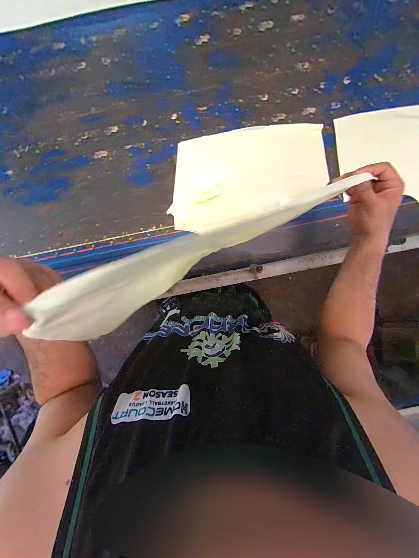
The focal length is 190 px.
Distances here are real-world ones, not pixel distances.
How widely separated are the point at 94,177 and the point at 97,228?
0.424ft

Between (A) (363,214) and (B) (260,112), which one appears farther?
(B) (260,112)

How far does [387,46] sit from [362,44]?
2.37 inches

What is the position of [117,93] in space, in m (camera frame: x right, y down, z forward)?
(-0.225, -0.456, 0.475)

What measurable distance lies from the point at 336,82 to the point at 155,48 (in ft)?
1.467

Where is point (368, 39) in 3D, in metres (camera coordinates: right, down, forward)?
(0.385, -0.580, 0.468)

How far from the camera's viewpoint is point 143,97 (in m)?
0.479

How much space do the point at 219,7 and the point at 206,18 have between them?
1.40 inches

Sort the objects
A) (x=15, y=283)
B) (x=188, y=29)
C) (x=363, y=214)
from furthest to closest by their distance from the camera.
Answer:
1. (x=188, y=29)
2. (x=363, y=214)
3. (x=15, y=283)

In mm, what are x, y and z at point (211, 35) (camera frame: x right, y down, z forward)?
(5, -578, 459)

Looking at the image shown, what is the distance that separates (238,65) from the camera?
0.471 m

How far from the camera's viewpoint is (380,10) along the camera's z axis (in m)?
0.459

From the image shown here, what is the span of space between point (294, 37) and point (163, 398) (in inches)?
31.55

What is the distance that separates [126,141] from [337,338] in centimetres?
67.2

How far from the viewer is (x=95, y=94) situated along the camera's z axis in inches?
18.52

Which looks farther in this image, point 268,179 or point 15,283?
point 268,179

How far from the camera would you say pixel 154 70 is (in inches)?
18.58

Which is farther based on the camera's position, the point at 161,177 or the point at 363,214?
the point at 161,177

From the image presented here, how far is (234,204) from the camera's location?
50.0 centimetres

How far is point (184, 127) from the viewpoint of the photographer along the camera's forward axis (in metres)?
0.484

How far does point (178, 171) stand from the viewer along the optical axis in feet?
1.615

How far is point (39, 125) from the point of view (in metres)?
0.487

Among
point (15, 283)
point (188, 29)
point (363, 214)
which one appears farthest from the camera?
point (188, 29)
